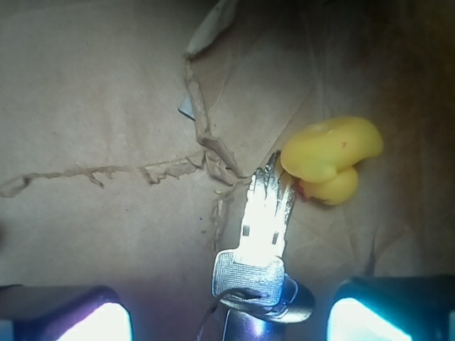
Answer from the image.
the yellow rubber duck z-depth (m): 0.09
